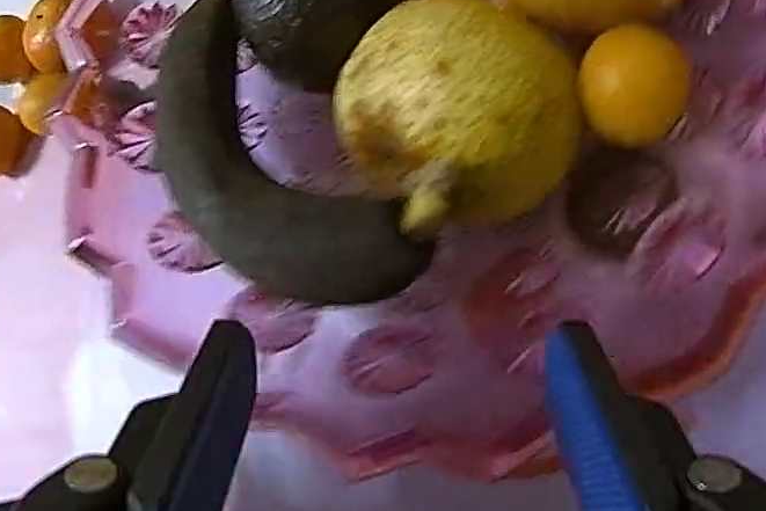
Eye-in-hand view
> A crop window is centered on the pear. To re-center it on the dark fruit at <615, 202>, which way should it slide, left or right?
right
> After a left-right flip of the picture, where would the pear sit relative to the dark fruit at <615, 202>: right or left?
right
